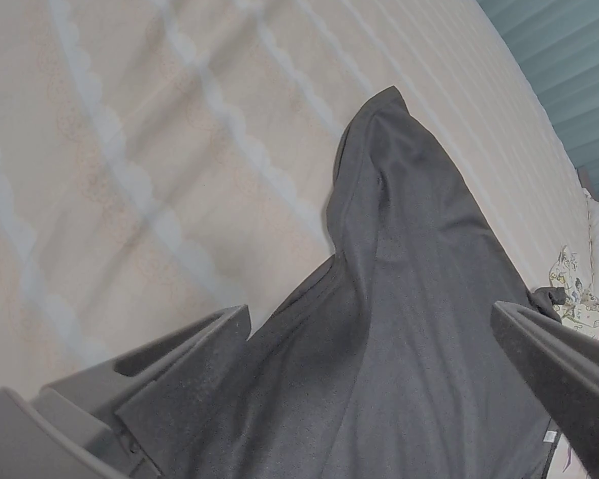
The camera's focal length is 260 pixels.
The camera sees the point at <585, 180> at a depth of 94.5 centimetres.
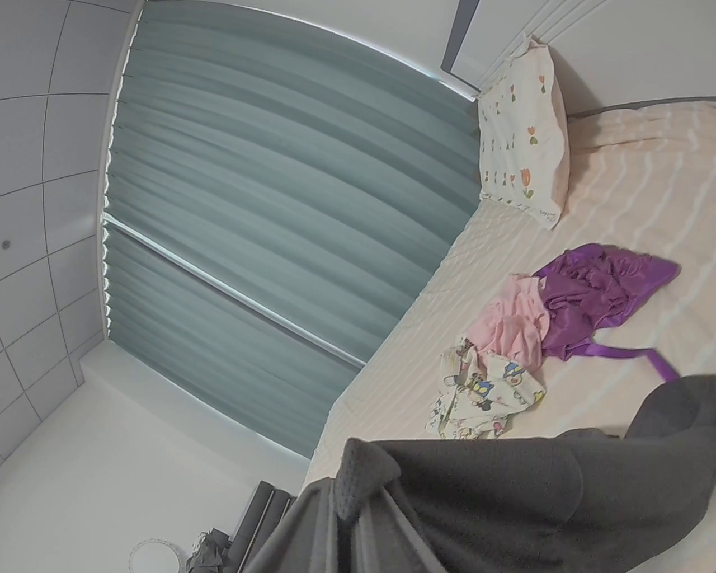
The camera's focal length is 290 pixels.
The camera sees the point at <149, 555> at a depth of 149.6 centimetres.
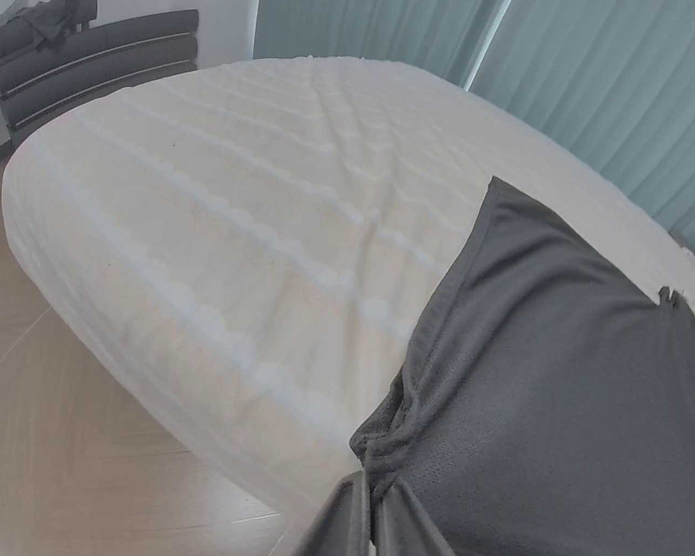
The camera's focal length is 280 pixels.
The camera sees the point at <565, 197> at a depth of 48.5 centimetres.
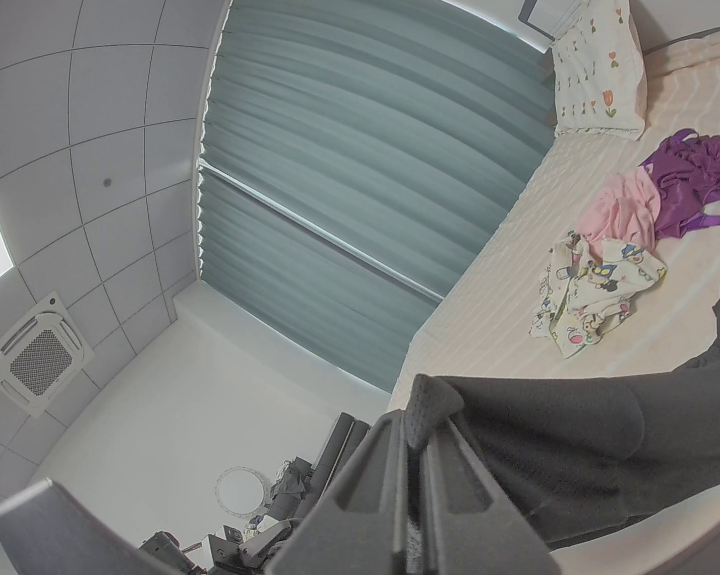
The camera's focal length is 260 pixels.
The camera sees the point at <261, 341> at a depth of 297.8 centimetres.
